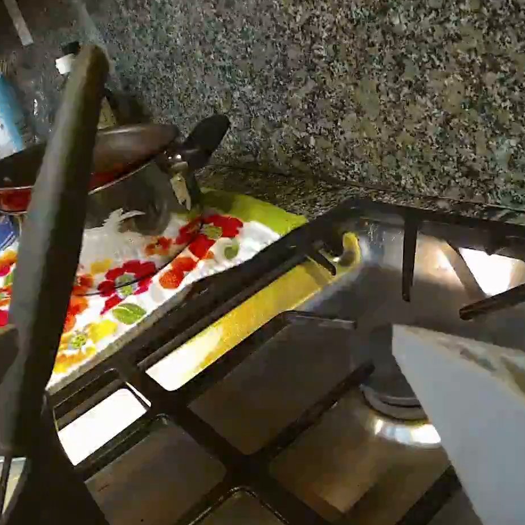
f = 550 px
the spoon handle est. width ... 2 cm.
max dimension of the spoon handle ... 12 cm.
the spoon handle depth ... 16 cm.
